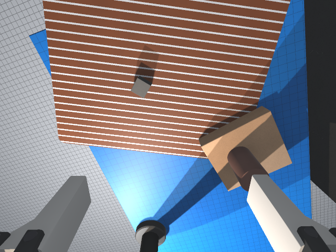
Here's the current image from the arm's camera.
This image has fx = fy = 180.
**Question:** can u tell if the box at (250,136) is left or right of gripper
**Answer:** right

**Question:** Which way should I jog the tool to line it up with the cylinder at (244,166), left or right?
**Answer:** right

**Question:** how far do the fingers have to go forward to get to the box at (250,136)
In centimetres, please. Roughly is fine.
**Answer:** 25

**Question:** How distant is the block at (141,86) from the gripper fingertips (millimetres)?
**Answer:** 269

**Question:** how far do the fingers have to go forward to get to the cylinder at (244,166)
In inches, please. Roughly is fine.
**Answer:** 7

